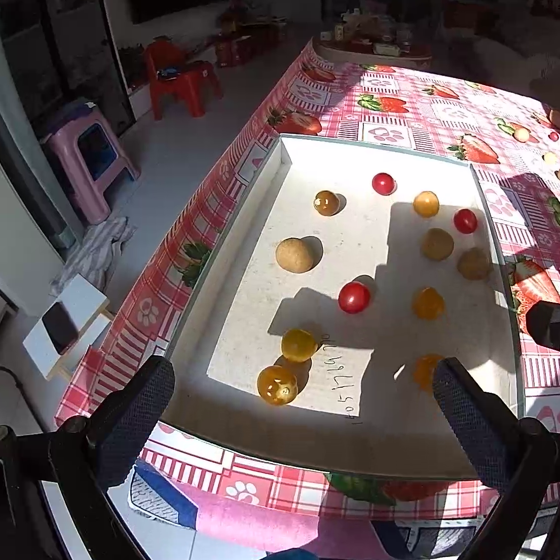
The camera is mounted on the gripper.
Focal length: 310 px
> To centre the strawberry-print cloth at (x=404, y=108) in view, should the wrist camera pan right or left?
Right
> Set down on a tray, which would leave more free space on it, the tan round fruit at (x=294, y=257) or the shallow white tray at (x=359, y=414)?
The tan round fruit
> Which direction of camera yaw, right or left, would bring the strawberry-print cloth at (x=404, y=108) closer to the middle of the image?
Right
